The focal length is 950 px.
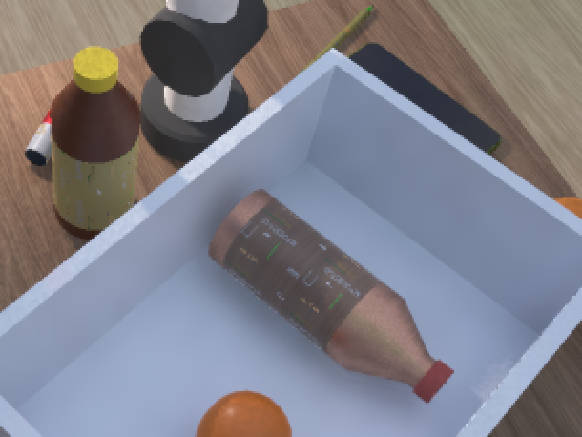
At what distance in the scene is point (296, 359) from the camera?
71.5cm

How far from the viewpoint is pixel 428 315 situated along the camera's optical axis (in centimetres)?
75.8

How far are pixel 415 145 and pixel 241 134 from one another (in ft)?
0.451

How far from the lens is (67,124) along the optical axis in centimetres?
64.7

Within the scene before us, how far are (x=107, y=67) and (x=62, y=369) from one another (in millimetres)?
219

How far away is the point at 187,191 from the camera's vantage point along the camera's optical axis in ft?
2.141

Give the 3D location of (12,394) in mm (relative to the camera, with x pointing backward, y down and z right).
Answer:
(-626, 119, -189)

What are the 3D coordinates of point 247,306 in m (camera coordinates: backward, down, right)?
(-0.733, 0.068, -0.034)

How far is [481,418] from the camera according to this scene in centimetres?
58.4

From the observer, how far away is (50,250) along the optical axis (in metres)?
0.733

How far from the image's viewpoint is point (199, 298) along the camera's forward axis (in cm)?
72.9

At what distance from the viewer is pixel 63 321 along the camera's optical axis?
24.39 inches
